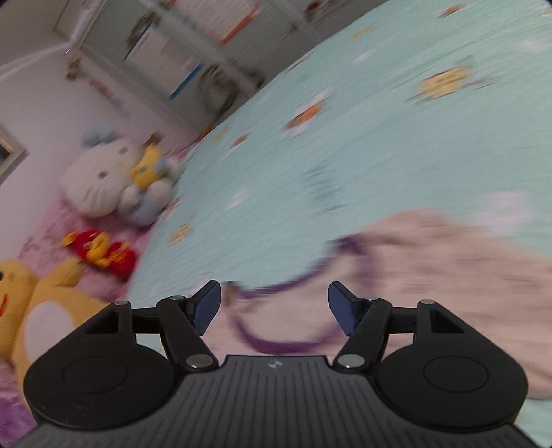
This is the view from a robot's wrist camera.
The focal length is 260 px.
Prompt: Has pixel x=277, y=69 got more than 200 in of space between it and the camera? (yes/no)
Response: No

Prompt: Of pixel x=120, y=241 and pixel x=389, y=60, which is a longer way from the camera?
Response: pixel x=120, y=241

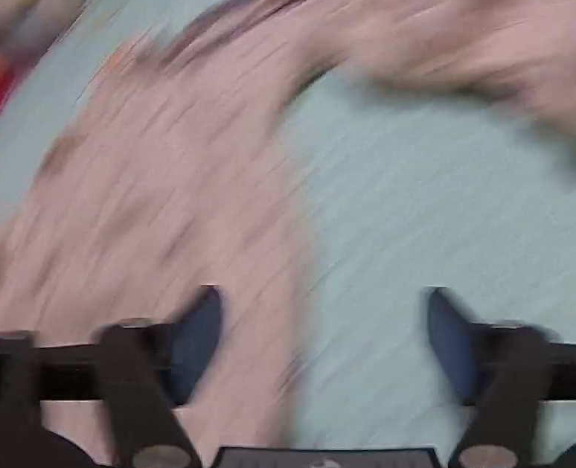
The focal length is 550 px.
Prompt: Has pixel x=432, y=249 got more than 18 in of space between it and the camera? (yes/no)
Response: No

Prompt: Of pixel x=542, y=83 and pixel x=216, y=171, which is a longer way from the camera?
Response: pixel x=216, y=171

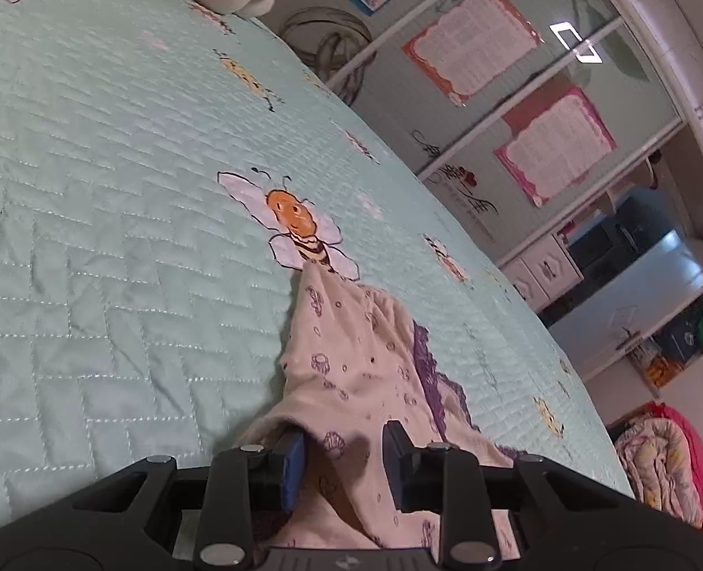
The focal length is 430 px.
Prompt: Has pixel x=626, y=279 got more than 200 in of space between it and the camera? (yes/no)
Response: No

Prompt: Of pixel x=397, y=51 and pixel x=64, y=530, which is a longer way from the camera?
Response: pixel x=397, y=51

